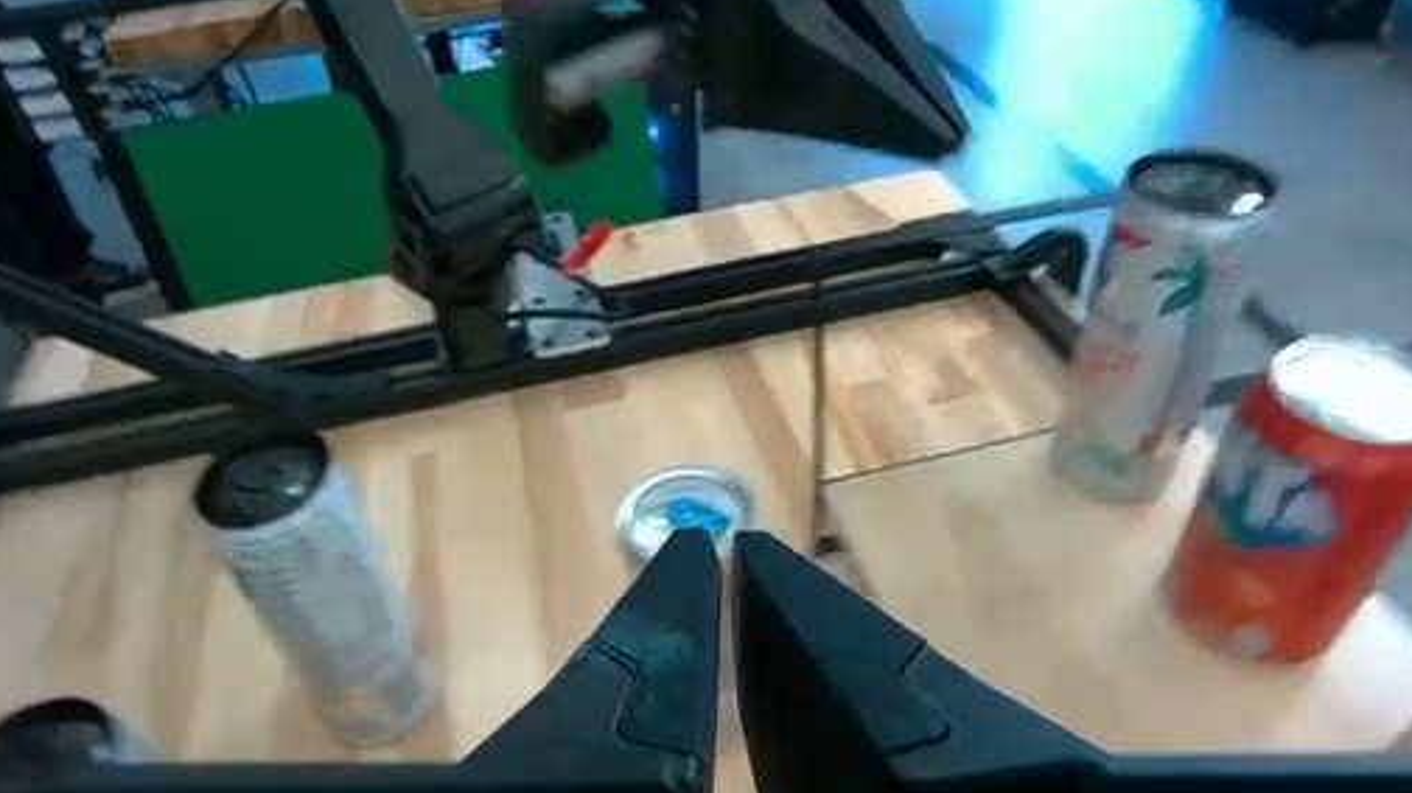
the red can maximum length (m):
0.128
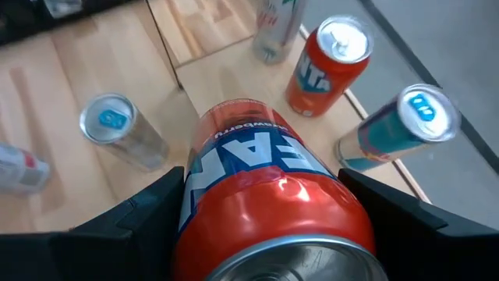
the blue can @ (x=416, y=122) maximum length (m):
0.133
